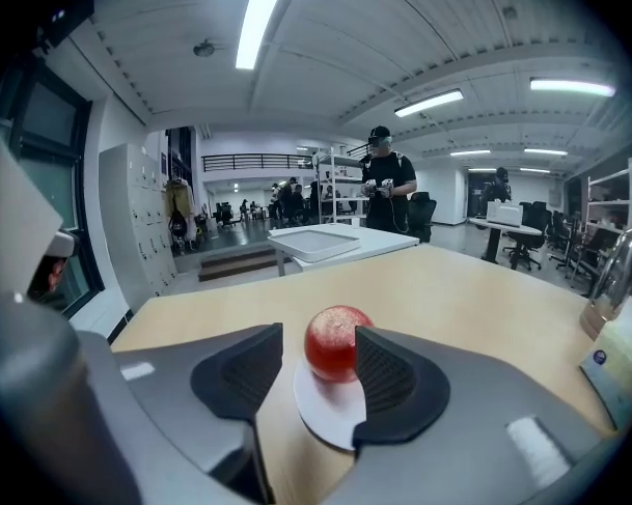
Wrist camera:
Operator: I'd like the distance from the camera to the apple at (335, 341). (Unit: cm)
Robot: 12.9cm
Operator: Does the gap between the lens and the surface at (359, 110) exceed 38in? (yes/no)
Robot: Yes
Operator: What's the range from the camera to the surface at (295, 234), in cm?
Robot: 82.7cm
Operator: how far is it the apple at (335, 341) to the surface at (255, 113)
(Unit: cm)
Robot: 353.3cm
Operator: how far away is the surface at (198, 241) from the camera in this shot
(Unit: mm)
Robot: 2976mm
